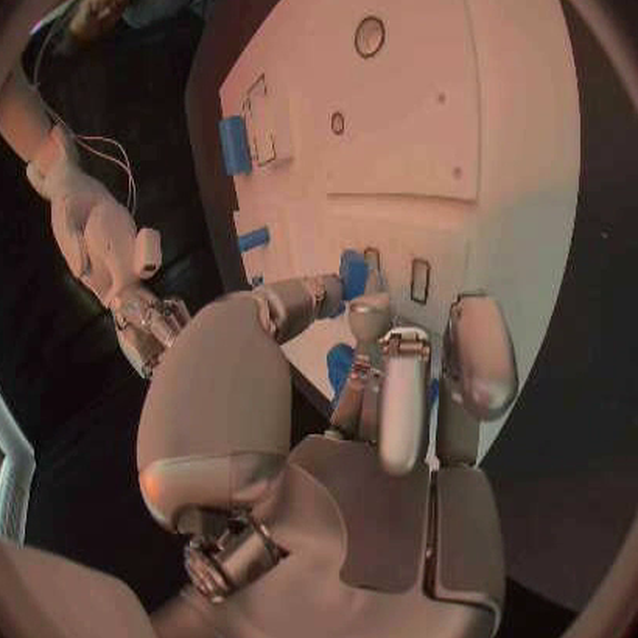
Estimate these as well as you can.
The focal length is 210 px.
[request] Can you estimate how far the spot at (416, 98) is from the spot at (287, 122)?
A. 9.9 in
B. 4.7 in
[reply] B
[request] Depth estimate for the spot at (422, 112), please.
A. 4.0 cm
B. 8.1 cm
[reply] B
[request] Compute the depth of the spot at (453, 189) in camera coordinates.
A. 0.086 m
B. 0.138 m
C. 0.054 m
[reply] A
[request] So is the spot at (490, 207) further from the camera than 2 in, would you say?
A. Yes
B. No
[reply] A
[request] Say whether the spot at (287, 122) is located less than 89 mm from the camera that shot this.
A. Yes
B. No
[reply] B
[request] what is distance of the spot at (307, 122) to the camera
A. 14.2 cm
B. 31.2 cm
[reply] A
